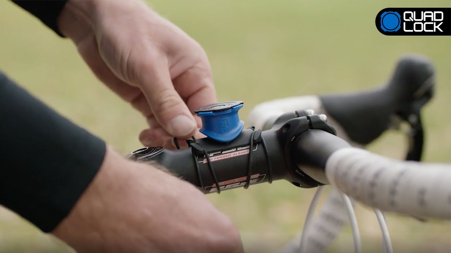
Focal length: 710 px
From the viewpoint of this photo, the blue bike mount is 45.0 cm away.
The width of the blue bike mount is 3.2 cm.
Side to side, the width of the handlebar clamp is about 4.7 cm.
